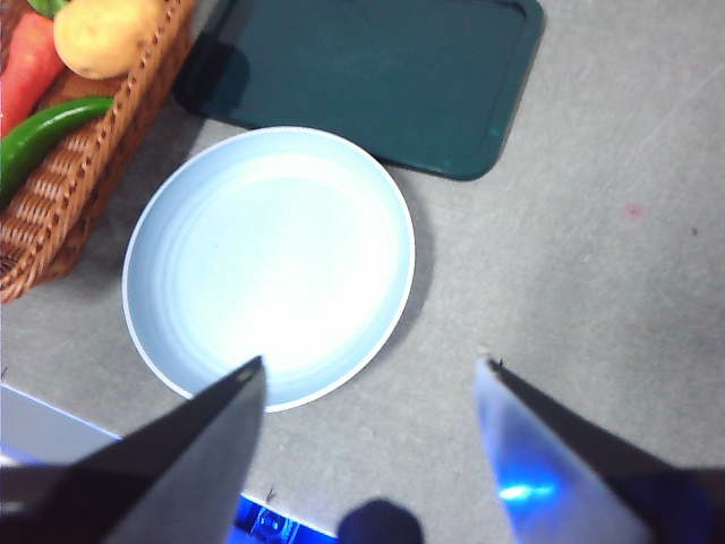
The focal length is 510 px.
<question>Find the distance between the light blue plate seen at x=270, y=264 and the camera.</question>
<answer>About 35.8 cm.</answer>
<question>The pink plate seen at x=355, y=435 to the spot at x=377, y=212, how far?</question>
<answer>Pink plate not visible.</answer>
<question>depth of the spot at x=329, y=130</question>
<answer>About 38.2 cm.</answer>
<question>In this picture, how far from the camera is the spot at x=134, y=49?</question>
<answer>About 36.7 cm.</answer>
